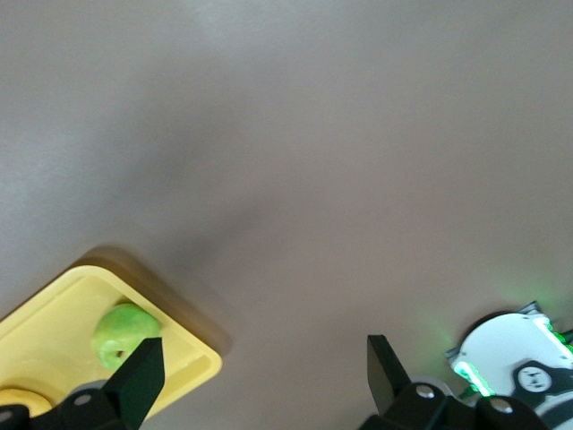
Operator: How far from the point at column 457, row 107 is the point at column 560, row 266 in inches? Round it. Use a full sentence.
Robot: The point at column 457, row 107 lies at a distance from the point at column 560, row 266 of about 15 inches.
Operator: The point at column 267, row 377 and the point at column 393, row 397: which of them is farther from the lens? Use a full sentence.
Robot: Comparing how far the point at column 267, row 377 and the point at column 393, row 397 are from the camera, the farther is the point at column 267, row 377.
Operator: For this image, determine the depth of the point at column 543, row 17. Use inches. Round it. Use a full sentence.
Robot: The picture puts the point at column 543, row 17 at a depth of 15 inches.
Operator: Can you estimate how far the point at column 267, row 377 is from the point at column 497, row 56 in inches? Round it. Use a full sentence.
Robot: The Euclidean distance from the point at column 497, row 56 to the point at column 267, row 377 measures 23 inches.
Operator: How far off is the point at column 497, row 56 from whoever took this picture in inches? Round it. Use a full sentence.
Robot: In camera coordinates, the point at column 497, row 56 has a depth of 16 inches.
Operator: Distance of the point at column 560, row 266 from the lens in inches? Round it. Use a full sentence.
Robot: The distance from the camera to the point at column 560, row 266 is 23 inches.
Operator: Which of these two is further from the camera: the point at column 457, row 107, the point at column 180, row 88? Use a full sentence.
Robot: Checking the point at column 457, row 107 against the point at column 180, row 88, the farther from the camera turns out to be the point at column 457, row 107.
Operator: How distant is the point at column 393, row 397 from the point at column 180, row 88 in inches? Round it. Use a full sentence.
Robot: The 3D distance between the point at column 180, row 88 and the point at column 393, row 397 comes to 14 inches.
